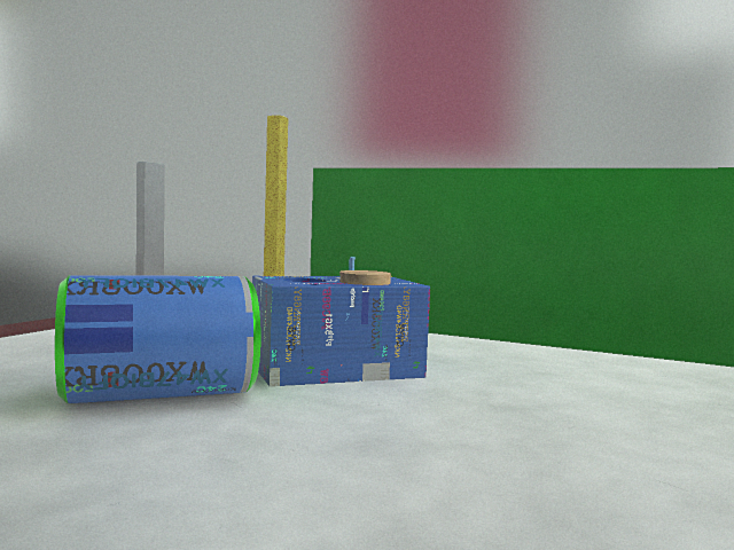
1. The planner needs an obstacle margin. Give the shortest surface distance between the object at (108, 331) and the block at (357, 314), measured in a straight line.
14 mm.
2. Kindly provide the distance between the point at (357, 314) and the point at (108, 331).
163 mm.
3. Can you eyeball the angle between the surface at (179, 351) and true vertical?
3 deg.
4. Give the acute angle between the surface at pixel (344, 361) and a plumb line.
0 deg.
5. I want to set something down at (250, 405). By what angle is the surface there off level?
0 deg.
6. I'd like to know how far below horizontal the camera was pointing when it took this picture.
5 deg.
